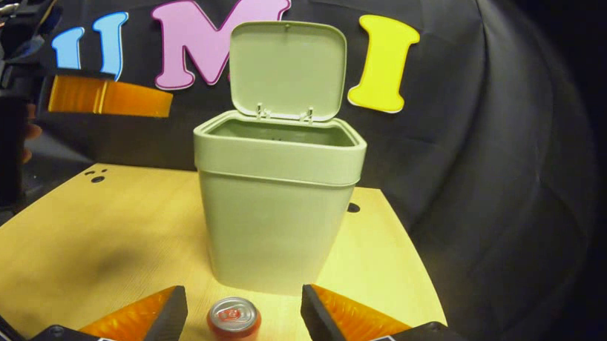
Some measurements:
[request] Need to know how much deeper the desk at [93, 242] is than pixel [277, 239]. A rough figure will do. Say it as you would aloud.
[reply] five centimetres
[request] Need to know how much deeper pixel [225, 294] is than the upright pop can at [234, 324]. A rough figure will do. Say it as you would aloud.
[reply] fourteen centimetres
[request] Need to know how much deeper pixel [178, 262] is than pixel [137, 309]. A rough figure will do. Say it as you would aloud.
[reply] twenty-seven centimetres
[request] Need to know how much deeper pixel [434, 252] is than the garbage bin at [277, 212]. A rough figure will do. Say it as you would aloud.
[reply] thirty-eight centimetres
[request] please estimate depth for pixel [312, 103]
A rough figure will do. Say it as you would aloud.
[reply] forty centimetres
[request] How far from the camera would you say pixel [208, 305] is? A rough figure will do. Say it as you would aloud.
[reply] twenty-eight centimetres
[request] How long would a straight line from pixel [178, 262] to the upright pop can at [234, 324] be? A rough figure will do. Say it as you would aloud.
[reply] twenty-four centimetres
